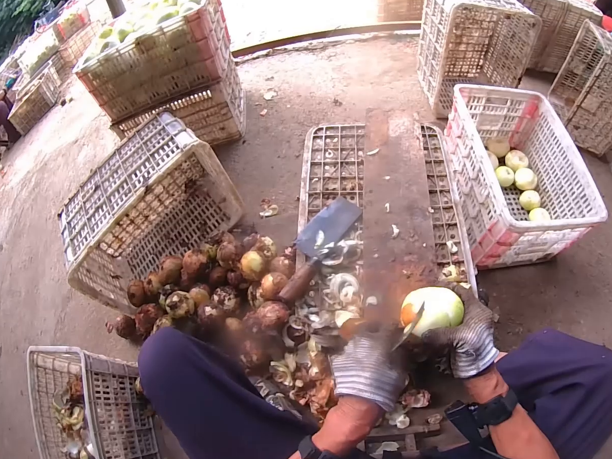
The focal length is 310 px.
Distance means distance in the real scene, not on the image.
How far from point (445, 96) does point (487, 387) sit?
4.062ft

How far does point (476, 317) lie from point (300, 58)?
1433 millimetres

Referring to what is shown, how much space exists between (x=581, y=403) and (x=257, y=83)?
1.57 meters

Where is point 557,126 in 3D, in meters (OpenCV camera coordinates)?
(0.758, -0.332, 0.692)

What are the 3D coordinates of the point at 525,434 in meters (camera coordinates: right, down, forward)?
(0.269, 0.275, 0.266)

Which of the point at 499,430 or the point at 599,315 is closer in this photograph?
the point at 499,430

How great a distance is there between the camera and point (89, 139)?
1480 mm

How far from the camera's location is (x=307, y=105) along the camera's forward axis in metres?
1.21

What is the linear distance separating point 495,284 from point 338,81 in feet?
3.44

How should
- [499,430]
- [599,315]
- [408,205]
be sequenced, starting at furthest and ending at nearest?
[599,315]
[408,205]
[499,430]

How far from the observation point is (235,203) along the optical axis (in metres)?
1.01

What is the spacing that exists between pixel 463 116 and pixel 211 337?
0.94m

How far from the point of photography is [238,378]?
44.0cm

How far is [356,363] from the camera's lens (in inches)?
13.44

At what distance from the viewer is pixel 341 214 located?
25.05 inches

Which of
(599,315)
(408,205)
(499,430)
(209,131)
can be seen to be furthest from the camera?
(209,131)

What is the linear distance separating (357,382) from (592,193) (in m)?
0.81

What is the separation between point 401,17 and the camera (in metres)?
1.34

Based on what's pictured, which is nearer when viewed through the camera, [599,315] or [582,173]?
[582,173]

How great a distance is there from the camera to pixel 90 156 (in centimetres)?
139.7

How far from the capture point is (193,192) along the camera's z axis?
1.08m

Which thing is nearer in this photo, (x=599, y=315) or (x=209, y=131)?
(x=599, y=315)

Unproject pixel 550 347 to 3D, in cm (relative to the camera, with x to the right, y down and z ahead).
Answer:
(44.1, 22.5, 41.5)
